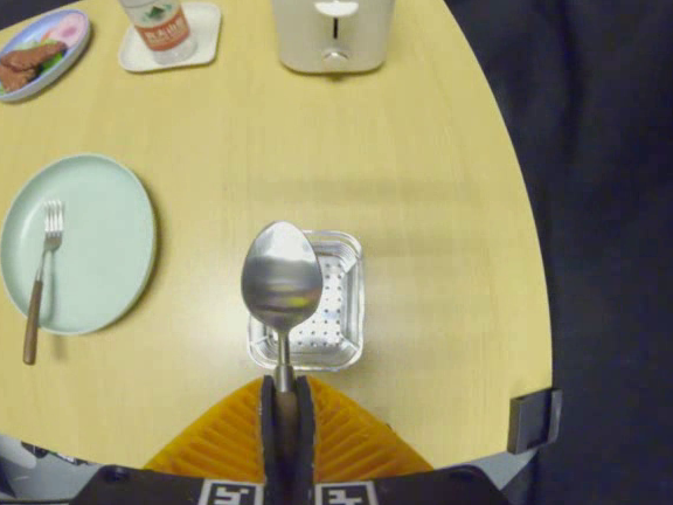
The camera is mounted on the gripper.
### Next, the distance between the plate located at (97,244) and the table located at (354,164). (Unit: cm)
around 28.1 cm

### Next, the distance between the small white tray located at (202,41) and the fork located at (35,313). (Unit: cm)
around 41.6 cm

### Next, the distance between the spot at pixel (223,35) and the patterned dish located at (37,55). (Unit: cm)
around 29.1 cm

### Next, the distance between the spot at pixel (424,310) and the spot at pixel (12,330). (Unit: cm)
around 45.0 cm

